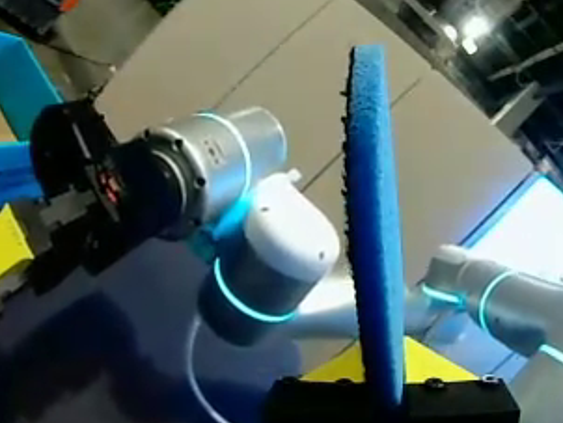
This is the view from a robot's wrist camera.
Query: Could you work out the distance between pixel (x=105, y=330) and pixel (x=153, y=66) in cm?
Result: Approximately 230 cm.
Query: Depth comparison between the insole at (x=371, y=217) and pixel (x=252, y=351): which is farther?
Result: Pixel (x=252, y=351).
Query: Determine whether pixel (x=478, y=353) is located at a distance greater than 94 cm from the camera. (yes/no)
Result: Yes.
